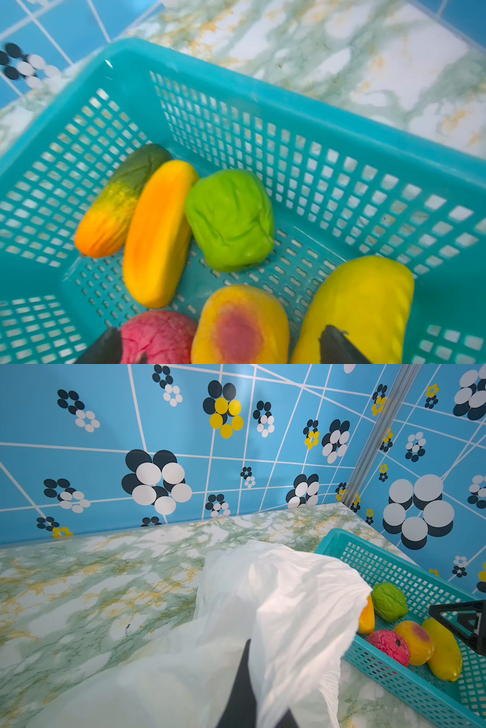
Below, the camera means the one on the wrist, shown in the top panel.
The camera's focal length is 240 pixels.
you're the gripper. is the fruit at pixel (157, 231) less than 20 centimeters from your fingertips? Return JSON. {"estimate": true}
